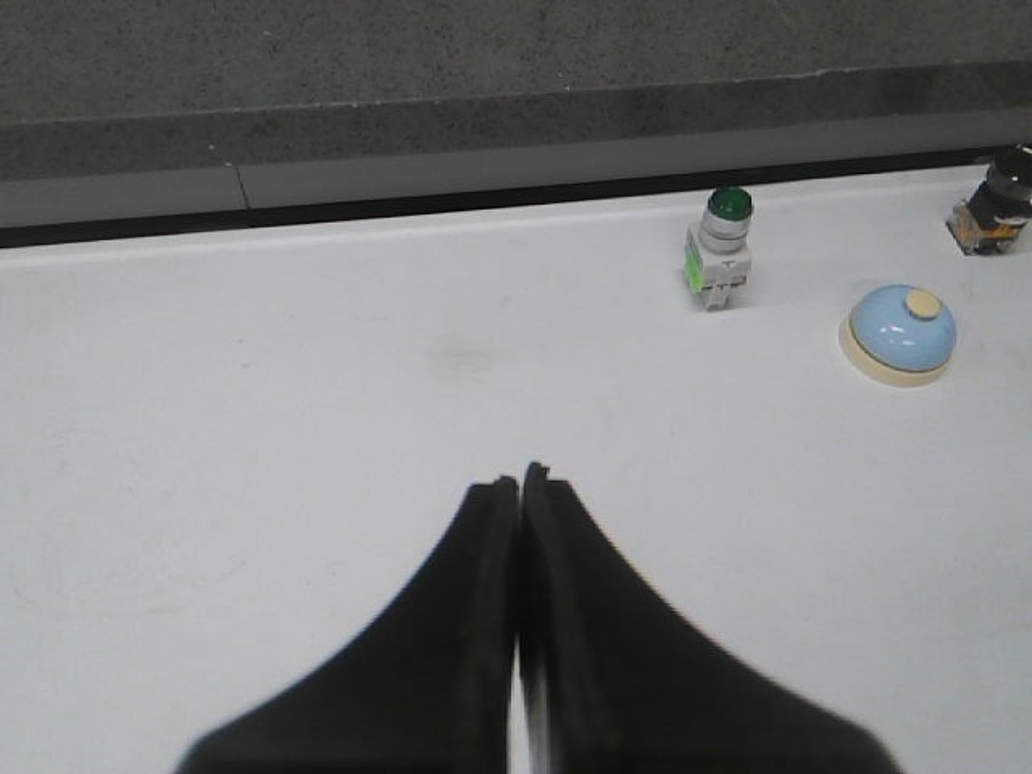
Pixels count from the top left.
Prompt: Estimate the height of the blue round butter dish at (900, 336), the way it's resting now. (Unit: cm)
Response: Around 4.3 cm

